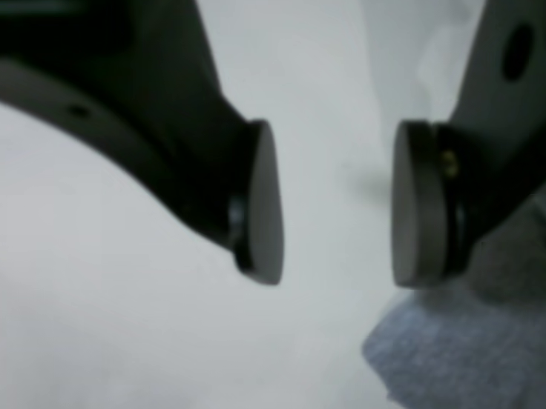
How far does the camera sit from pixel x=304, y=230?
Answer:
8.3 inches.
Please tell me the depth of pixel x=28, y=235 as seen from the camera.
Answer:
Roughly 8.0 inches from the viewpoint.
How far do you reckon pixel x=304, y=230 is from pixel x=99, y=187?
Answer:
approx 3.8 inches
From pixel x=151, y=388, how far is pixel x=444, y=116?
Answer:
The distance is about 8.4 inches.
